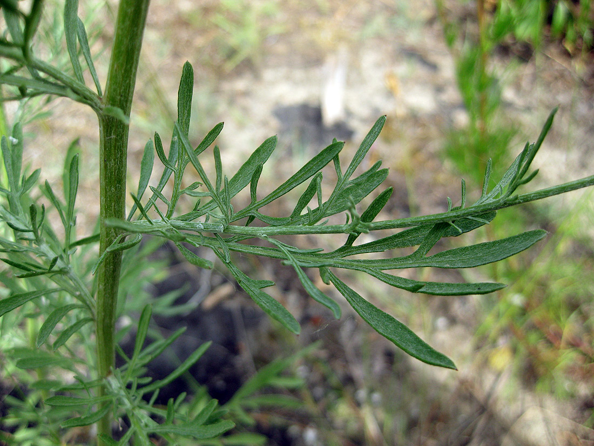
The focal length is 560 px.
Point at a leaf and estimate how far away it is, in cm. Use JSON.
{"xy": [480, 252], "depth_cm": 9.5}
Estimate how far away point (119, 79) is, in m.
0.088
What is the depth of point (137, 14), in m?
0.083
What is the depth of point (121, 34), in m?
0.085
